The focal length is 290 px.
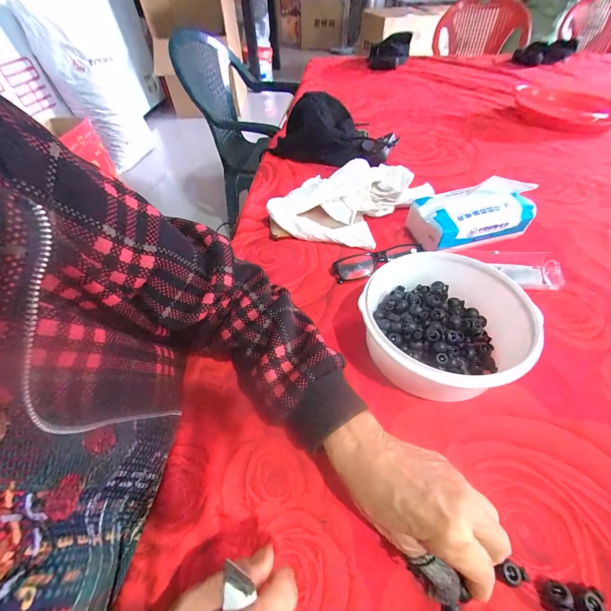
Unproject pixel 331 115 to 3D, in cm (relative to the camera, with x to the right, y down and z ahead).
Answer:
(5.4, -40.3, 60.6)

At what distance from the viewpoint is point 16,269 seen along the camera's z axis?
4.69 inches

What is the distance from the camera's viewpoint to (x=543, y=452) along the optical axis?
26.5 centimetres

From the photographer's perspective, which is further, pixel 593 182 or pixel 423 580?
pixel 593 182

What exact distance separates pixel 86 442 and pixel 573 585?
35.2cm

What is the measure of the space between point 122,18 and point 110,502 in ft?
9.339

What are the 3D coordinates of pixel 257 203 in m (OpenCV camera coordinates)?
(-0.093, -0.199, 0.556)

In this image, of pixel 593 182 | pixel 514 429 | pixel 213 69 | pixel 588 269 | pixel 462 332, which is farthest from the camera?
pixel 213 69

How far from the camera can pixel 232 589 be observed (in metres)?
0.159

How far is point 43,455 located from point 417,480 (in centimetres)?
22.3

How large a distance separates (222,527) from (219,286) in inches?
7.88

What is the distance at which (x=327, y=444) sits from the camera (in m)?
0.215

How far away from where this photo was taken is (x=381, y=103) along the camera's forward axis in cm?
91.1

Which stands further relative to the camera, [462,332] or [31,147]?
[462,332]

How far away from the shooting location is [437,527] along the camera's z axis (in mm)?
171

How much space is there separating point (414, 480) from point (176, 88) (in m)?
2.710

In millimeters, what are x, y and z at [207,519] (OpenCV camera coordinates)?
(-82, 179, 240)

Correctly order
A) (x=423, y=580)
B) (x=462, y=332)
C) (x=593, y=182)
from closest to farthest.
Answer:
(x=423, y=580) < (x=462, y=332) < (x=593, y=182)

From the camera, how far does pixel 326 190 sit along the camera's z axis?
0.494 m

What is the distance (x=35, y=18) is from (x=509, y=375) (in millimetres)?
2158

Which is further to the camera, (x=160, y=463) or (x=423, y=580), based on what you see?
(x=160, y=463)

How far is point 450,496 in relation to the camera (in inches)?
7.18

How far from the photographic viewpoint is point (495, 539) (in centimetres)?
18.7
